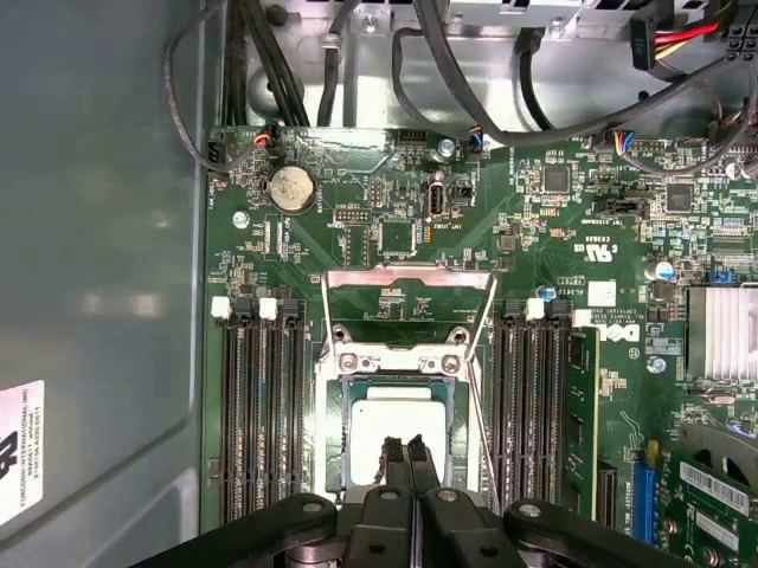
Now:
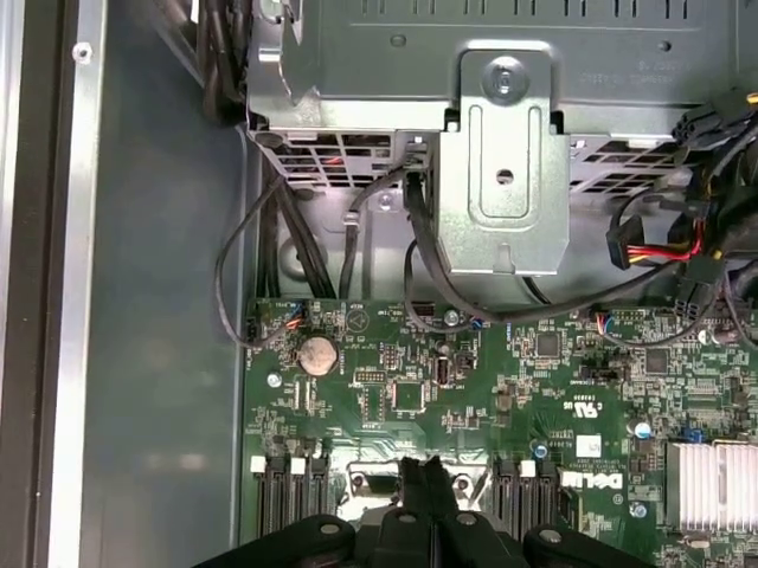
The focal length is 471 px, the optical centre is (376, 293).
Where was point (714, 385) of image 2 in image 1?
[743, 225]
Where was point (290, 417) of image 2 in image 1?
[260, 262]
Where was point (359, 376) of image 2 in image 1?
[340, 215]
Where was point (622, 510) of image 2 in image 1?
[638, 365]
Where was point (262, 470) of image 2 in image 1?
[226, 315]
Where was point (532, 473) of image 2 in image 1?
[540, 314]
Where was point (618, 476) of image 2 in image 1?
[635, 327]
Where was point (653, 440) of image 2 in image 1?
[674, 287]
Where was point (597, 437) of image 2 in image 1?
[611, 283]
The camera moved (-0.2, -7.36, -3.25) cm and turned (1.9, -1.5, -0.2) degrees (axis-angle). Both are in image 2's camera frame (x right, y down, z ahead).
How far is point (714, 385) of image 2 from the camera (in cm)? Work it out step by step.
Same point in image 1: (743, 225)
Lens distortion: small
Without the rotation = (743, 225) rotated by (-1.9, 1.5, 0.2) degrees = (762, 241)
Disparity in y = 241 - 385 = -144 px
Pixels from centre = 241 - 293 = -52 px
Depth = (focal length * move down - pixels from centre * move ahead) / disparity = (471 * (-7.36) - (-52) * (-3.25)) / (-144) = (-3466.56 - 169) / (-144) = -3635.56 / (-144) = 25.2 cm
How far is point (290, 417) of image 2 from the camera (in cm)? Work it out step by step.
Same point in image 1: (260, 262)
Lens distortion: small
Without the rotation = (260, 262) rotated by (-1.9, 1.5, 0.2) degrees = (273, 277)
Disparity in y = 277 - 417 = -140 px
Pixels from centre = 277 - 293 = -16 px
Depth = (focal length * move down - pixels from centre * move ahead) / disparity = (471 * (-7.36) - (-16) * (-3.25)) / (-140) = (-3466.56 - 52) / (-140) = -3518.56 / (-140) = 25.1 cm
